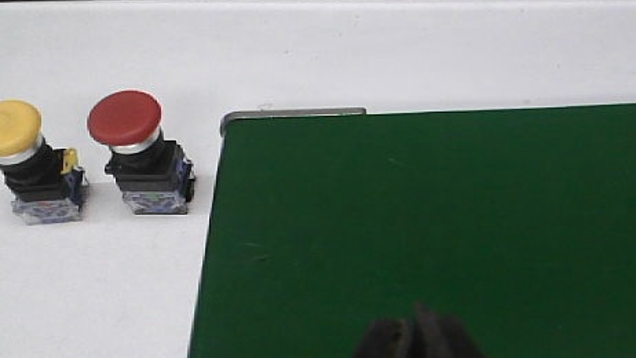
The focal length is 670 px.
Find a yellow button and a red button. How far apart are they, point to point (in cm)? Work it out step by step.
Yellow button: pixel (4, 127), depth ≈ 35.9 cm
Red button: pixel (124, 119), depth ≈ 36.1 cm
Gap in the image plane ≈ 6.2 cm
Depth gap = 36.1 - 35.9 = 0.2 cm
Distance = √(gap in the image plane² + depth gap²) = √(6.2² + 0.2²) = 6.2 cm
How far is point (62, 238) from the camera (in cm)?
40.6
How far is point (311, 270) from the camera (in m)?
0.315
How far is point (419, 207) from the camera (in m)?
0.335
